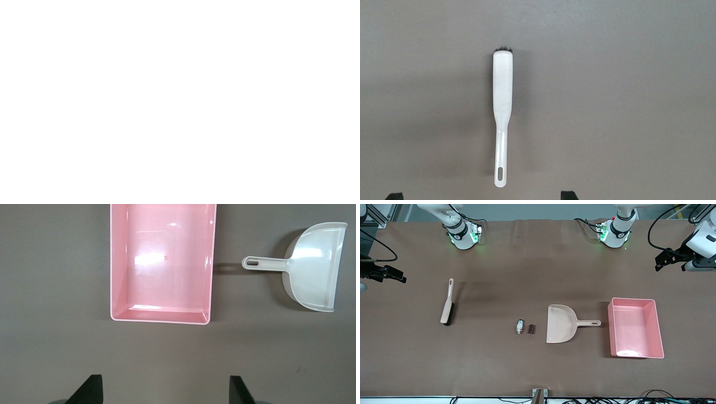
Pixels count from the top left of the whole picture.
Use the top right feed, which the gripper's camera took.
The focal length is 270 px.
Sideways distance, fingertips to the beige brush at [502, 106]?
right by 19 millimetres
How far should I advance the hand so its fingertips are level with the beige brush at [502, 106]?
386 millimetres
